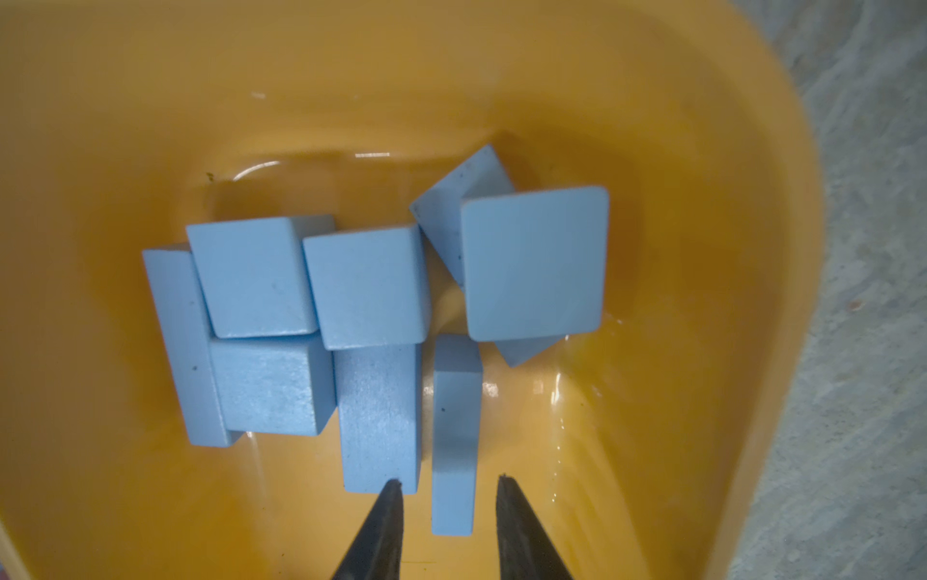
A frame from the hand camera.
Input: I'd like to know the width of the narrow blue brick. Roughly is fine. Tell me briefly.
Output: The narrow blue brick: about 15 mm.
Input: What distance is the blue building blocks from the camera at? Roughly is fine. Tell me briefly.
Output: Roughly 89 mm from the viewpoint.
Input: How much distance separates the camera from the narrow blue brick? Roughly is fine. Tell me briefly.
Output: 104 mm from the camera.
